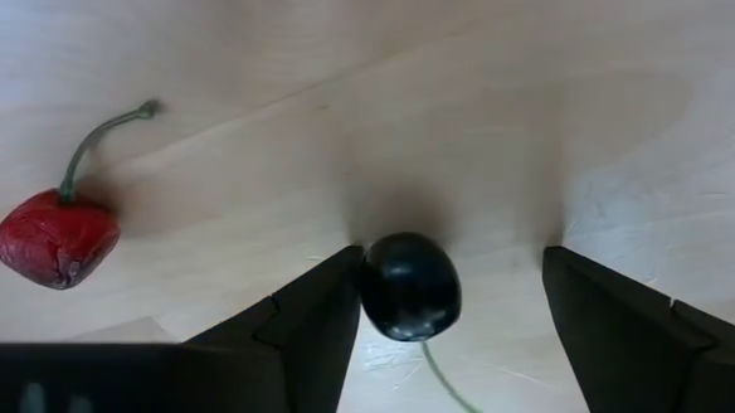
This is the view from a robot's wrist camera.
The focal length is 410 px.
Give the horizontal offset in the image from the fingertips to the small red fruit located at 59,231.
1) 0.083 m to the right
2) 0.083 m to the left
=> 2
